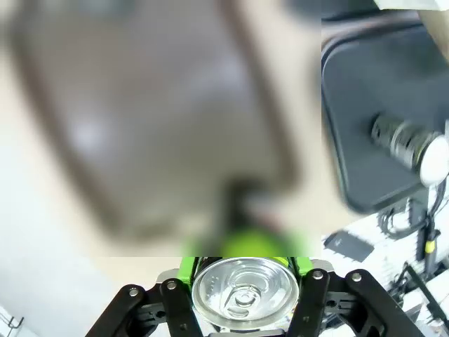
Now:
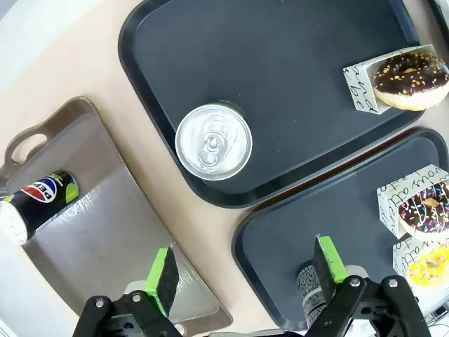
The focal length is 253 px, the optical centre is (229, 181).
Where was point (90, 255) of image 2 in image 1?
[123, 91]
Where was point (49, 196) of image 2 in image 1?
out of view
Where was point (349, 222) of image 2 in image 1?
[415, 79]
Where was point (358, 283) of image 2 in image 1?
on the gripper
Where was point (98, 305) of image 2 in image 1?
on the gripper
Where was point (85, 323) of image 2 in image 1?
on the gripper
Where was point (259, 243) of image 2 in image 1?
[340, 80]
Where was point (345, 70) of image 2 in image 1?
out of view
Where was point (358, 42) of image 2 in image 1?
out of view
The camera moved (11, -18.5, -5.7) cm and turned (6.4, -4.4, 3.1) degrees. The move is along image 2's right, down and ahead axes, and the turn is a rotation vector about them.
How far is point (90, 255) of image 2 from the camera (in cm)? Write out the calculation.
Match in image 1: (123, 91)
Lens distortion: too large to triangulate
Depth ≈ 34.8 cm
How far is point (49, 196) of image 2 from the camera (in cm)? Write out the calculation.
Match in image 1: out of view, so can't triangulate
Depth ≈ 24.3 cm
